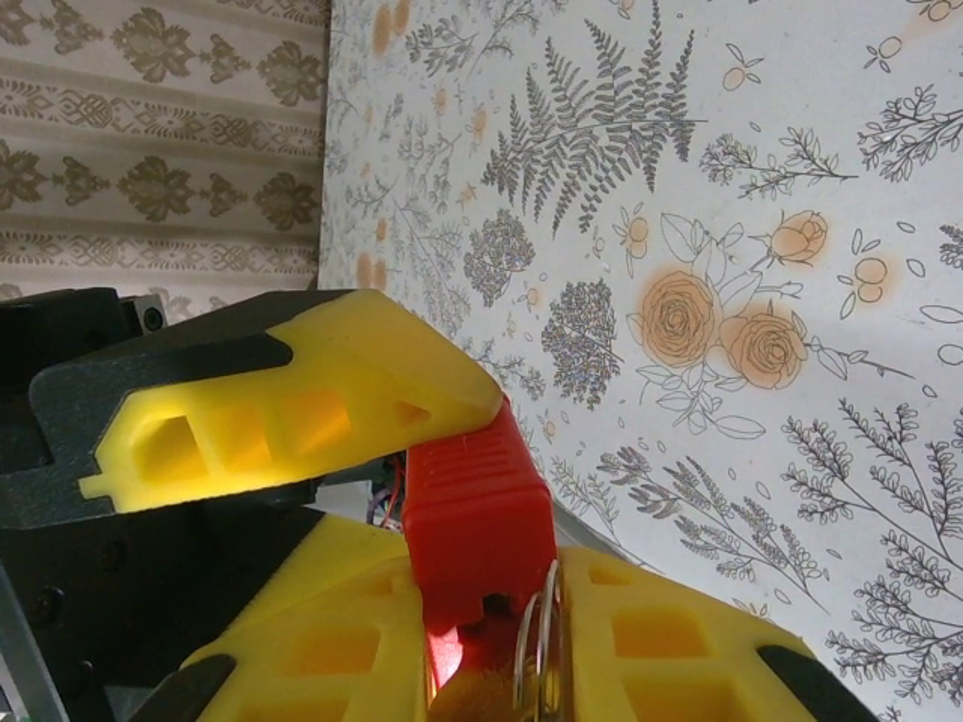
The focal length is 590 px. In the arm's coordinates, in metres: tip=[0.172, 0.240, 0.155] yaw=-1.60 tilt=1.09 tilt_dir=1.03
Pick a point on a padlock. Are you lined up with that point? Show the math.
Padlock: at (474, 504)
Going straight down, the gripper lands at: (922, 478)
Offset right in the image ≈ 0.013 m (measured parallel to the ground, though from here the point appears left of the landing spot)
Offset up in the image ≈ 0.016 m (measured parallel to the ground, though from here the point appears below the landing spot)
Image right, in the arm's axes = (cos(yaw), sin(yaw)) = (cos(-1.60), sin(-1.60)) = (-0.029, -1.000)
Image up, in the arm's axes = (-sin(yaw), cos(yaw)) = (1.000, -0.029)
Move = offset right × image right + offset up × image up = 0.013 × (-0.029, -1.000) + 0.016 × (1.000, -0.029) = (0.016, -0.013) m
New position = tip + move = (0.172, 0.240) + (0.016, -0.013) = (0.188, 0.227) m
Distance to move = √(0.016² + (-0.013)²) = 0.021 m
Lined up (within 0.02 m)? 0.021 ≥ 0.02, so no
